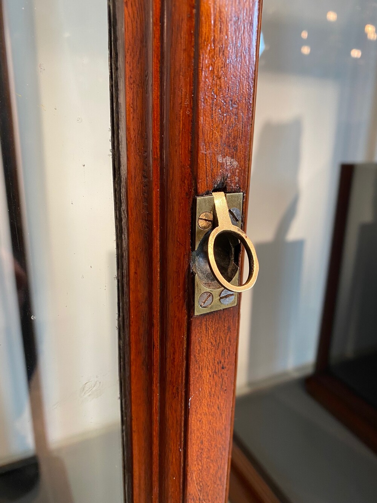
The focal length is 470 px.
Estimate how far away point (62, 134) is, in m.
0.198
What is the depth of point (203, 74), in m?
0.172
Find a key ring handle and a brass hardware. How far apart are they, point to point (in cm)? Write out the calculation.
Key ring handle: at (238, 234), depth ≈ 18.5 cm
Brass hardware: at (225, 253), depth ≈ 19.6 cm
Difference in the image plane ≈ 0.9 cm
Depth difference = 19.6 - 18.5 = 1.1 cm
Total distance = √(difference in the image plane² + depth difference²) = √(0.9² + 1.1²) = 1.4 cm
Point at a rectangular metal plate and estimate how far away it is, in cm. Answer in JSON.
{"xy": [199, 235], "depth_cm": 18.7}
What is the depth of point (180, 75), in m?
0.173
